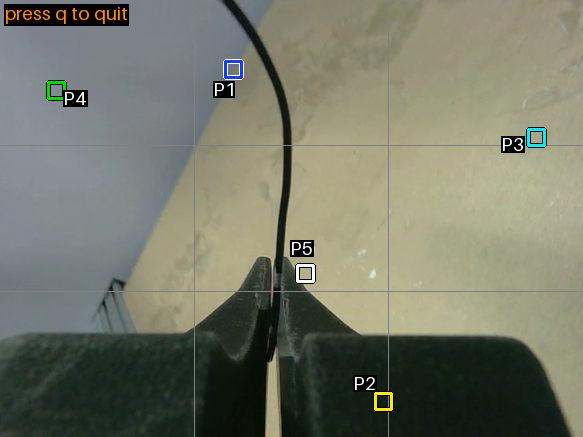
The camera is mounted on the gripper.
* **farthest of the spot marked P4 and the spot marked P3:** the spot marked P4
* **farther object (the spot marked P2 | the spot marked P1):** the spot marked P1
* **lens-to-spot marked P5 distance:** 33.8 centimetres
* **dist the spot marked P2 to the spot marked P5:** 30.9 centimetres
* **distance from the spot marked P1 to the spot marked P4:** 30.1 centimetres
